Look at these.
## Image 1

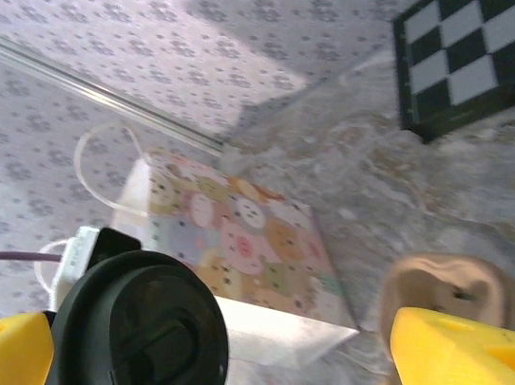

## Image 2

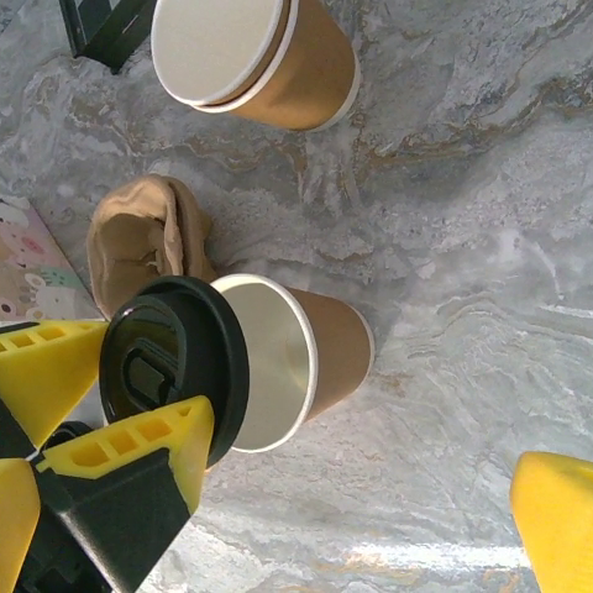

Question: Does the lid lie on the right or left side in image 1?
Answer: Left.

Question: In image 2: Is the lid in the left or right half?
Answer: Left.

